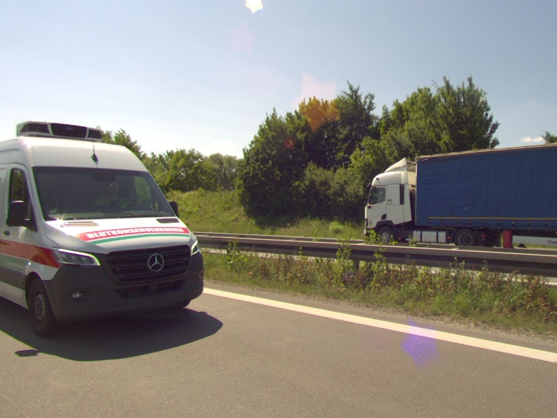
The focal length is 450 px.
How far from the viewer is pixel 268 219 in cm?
4277

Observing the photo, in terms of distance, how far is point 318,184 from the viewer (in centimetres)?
3840

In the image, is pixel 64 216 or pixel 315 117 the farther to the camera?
pixel 315 117

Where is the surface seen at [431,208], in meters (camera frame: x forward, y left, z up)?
(18.79, -6.65, 0.02)

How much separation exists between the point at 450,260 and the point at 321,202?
32102 mm

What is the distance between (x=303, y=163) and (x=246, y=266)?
34.2 meters

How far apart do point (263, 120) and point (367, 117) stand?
10.3 metres

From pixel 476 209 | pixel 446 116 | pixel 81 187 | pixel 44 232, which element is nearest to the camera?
pixel 44 232

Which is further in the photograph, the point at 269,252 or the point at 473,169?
the point at 473,169

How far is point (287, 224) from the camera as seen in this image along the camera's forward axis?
40.0 m

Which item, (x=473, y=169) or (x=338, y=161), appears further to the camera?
(x=338, y=161)

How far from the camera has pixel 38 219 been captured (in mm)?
7799

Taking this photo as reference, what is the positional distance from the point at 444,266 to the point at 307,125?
40852 millimetres

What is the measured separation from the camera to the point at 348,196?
1424 inches

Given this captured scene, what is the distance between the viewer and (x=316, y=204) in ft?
129

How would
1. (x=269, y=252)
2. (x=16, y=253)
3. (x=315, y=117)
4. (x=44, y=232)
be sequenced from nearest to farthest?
1. (x=16, y=253)
2. (x=44, y=232)
3. (x=269, y=252)
4. (x=315, y=117)

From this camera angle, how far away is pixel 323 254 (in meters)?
8.78

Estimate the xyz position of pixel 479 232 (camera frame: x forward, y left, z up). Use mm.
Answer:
(17334, -8090, -933)

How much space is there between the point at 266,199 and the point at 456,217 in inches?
1039

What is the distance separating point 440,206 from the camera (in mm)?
18505

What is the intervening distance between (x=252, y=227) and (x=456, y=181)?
73.3 ft

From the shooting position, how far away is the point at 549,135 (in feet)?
114

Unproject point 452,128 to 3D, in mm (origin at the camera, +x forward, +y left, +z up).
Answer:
(30237, -12208, 5492)
